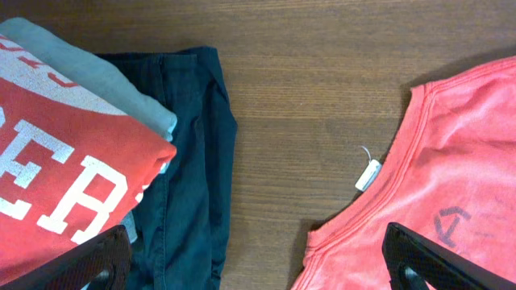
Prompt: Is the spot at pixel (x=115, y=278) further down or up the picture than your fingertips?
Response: down

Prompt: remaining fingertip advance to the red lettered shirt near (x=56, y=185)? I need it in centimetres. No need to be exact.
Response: 6 centimetres

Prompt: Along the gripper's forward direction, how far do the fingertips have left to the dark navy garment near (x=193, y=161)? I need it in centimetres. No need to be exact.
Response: 13 centimetres

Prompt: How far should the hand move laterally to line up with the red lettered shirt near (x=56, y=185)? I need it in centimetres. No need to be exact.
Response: left by 12 centimetres

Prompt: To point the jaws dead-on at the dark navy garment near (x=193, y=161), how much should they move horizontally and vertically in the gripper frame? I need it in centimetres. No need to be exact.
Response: left by 6 centimetres; down by 4 centimetres

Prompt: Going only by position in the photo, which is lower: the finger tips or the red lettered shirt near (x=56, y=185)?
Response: the finger tips

